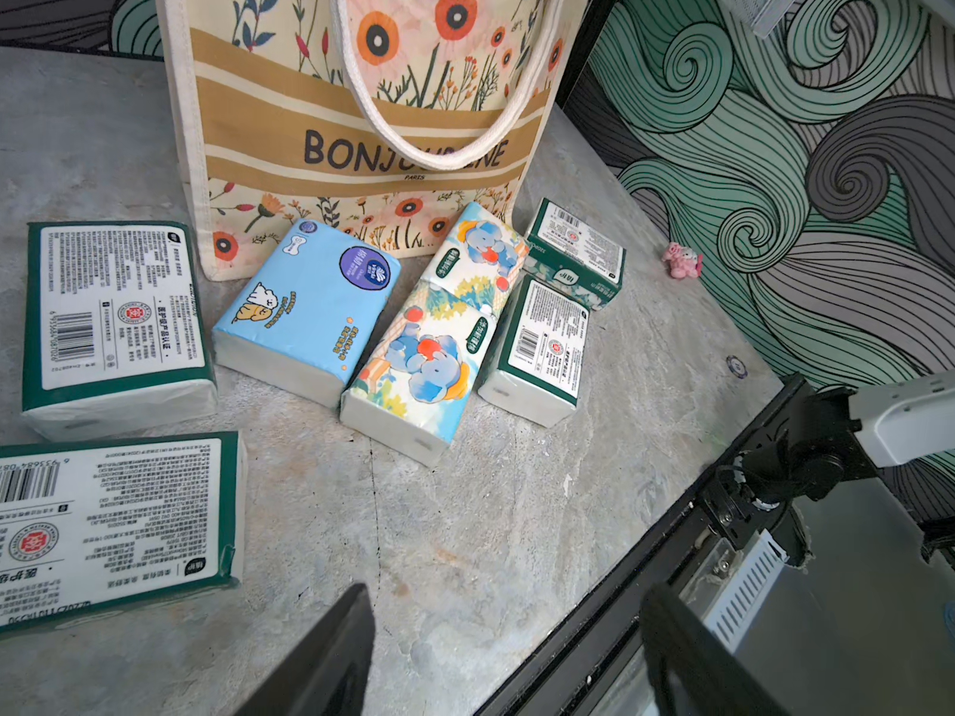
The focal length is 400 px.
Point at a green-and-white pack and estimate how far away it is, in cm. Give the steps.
Location: (86, 532)
Edges: (85, 445), (95, 605)
Size in the image = √((95 - 85)² + (605 - 445)²) = 160 px
Real size ≈ 8.2 cm
Depth = focal length · real size / size in the image = 400 · 8.2 / 160 = 20.5 cm
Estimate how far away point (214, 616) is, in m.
0.258
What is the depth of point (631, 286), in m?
0.637
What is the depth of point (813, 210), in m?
0.659
